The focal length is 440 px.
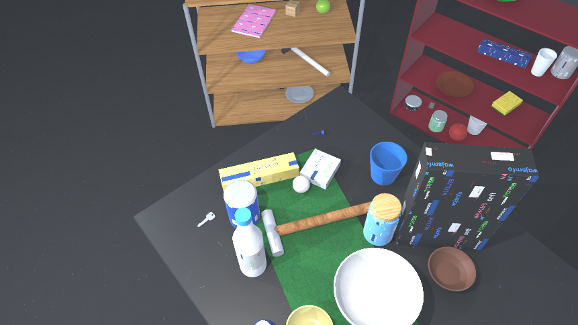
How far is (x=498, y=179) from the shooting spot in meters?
0.775

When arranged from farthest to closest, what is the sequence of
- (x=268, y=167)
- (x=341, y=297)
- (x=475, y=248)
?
1. (x=268, y=167)
2. (x=475, y=248)
3. (x=341, y=297)

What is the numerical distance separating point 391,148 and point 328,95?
0.292m

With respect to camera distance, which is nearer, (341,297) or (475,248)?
(341,297)

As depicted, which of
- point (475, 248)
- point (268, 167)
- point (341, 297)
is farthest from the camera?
point (268, 167)

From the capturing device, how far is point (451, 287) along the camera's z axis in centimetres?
95.0

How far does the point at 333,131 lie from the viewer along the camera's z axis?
1217mm

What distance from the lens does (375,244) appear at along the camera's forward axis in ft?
3.301

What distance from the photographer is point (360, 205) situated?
105.1cm

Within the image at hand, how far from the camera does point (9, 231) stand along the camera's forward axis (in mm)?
1931

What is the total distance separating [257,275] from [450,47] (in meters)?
1.354

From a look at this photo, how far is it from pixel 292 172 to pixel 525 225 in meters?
1.312

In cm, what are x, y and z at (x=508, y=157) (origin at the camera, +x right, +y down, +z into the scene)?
(38.7, -0.9, 78.2)

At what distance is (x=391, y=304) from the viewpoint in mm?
932

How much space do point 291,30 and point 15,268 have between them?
1.540 m

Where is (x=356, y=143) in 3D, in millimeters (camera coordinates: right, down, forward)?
(181, -51, 1191)

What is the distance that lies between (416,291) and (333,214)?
0.816ft

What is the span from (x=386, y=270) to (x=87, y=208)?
1524 mm

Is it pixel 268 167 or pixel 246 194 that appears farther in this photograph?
pixel 268 167

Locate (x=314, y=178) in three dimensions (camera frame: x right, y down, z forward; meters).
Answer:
(0.063, 0.039, 1.094)

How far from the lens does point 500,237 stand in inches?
40.35

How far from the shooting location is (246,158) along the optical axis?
1167 mm
